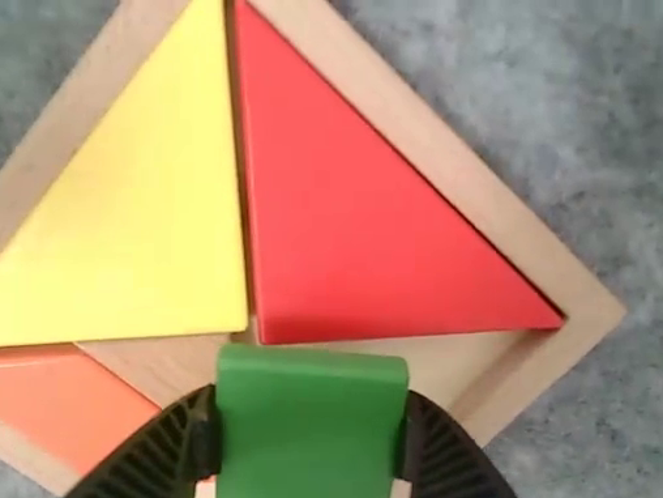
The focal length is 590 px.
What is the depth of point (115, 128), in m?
0.120
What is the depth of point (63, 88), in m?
0.118
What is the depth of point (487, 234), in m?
0.127
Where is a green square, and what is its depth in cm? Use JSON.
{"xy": [312, 433], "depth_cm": 11.3}
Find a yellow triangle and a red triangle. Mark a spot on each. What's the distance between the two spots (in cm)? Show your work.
Yellow triangle: pixel (119, 250), depth ≈ 12.6 cm
Red triangle: pixel (353, 222), depth ≈ 12.5 cm
Difference across the image ≈ 5.0 cm
Depth difference = 12.6 - 12.5 = 0.1 cm
Total distance = √(difference across the image² + depth difference²) = √(5.0² + 0.1²) = 5.0 cm
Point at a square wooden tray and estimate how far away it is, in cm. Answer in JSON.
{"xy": [581, 320], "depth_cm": 13.4}
